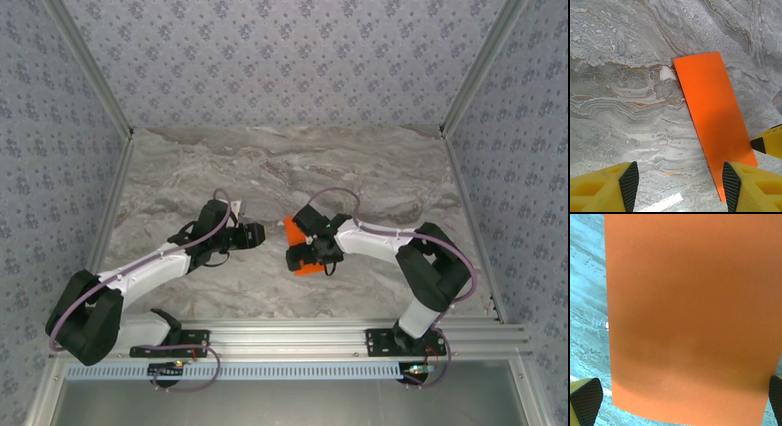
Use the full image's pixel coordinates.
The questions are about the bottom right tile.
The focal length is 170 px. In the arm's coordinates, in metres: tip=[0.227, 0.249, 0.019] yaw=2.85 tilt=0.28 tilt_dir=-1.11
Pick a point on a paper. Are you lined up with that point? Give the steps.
Paper: at (700, 315)
Spot straight below the gripper: (686, 378)
Offset right in the picture ≈ 0.007 m
Offset up in the picture ≈ 0.038 m
Picture right, in the arm's axes = (cos(yaw), sin(yaw)) = (cos(2.85), sin(2.85)) = (-0.958, 0.287)
Picture up, in the arm's axes = (-sin(yaw), cos(yaw)) = (-0.287, -0.958)
Move = offset right × picture right + offset up × picture up = 0.007 × (-0.958, 0.287) + 0.038 × (-0.287, -0.958) = (-0.018, -0.034) m
Goal = tip + move = (0.227, 0.249) + (-0.018, -0.034) = (0.209, 0.215) m
Distance to move = √((-0.018)² + (-0.034)²) = 0.038 m
Lined up (within 0.02 m)? 0.038 ≥ 0.02, so no
